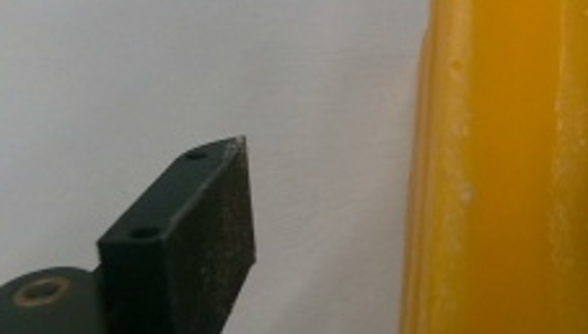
Range to the spot at (104, 22) in millimetres? No need to be exact.
About 191 mm
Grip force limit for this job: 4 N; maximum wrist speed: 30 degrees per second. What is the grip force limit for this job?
The grip force limit is 4 N.
Quick one: depth of the spot at (524, 3) in millimetres? No need to be exact.
About 102 mm
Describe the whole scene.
A dark gripper jaw with small holes in it reaches in from the lower left. On the right is a yellow-orange object with rounded vertical edges, cut off by the frame. Behind them is a plain, pale grey-white background.
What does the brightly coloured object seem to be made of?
Probably plastic
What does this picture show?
It shows a dark gripper jaw near a yellow-orange object against a pale, plain background.
what depth is the point at (503, 203) at
In millimetres, please. No need to be exact.
About 92 mm
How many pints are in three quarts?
Six pints
